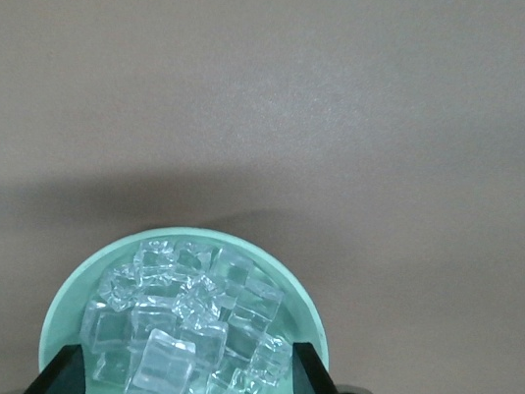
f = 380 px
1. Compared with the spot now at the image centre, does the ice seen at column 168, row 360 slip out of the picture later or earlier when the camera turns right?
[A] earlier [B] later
[A] earlier
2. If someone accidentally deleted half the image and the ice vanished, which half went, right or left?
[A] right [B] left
[B] left
